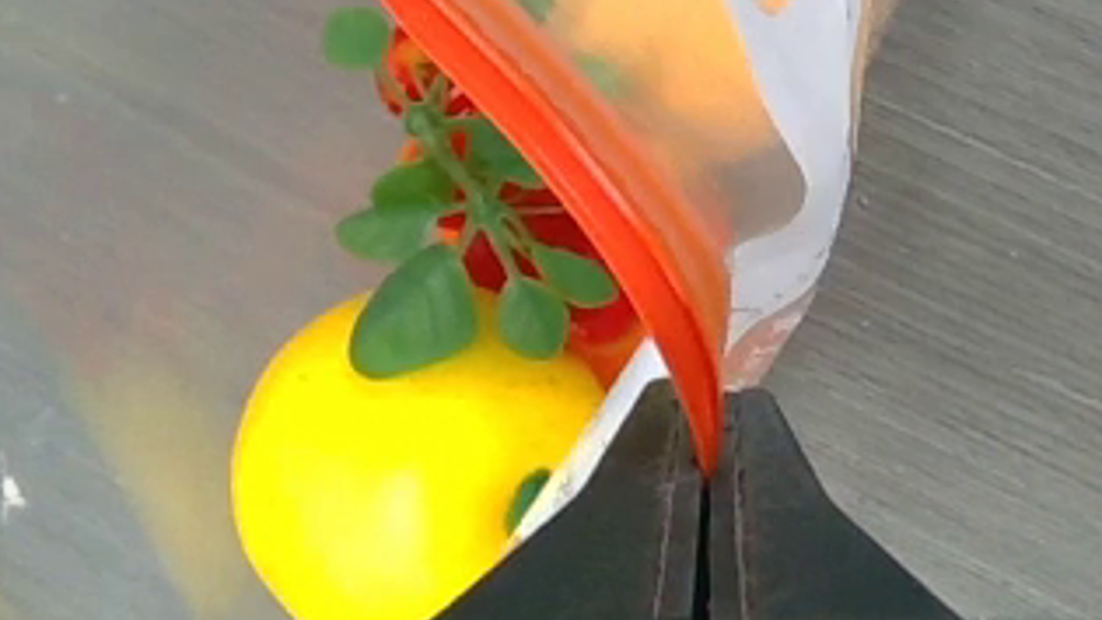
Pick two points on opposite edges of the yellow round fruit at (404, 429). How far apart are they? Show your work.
True size ~ 7.5 cm
Edges: (288, 607), (490, 300)
Size in pixels = sqrt((490 - 288)**2 + (607 - 300)**2) = 367 px
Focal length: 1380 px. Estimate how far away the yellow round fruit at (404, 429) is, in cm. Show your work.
Distance from the camera = focal length * true size / size in pixels = 1380 * 7.5 / 367 = 28.2 cm
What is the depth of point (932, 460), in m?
0.382
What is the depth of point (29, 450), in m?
0.430
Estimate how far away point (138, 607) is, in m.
0.418
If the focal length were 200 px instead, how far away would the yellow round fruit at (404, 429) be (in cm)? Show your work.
Distance from the camera = focal length * true size / size in pixels = 200 * 7.5 / 367 = 4.1 cm
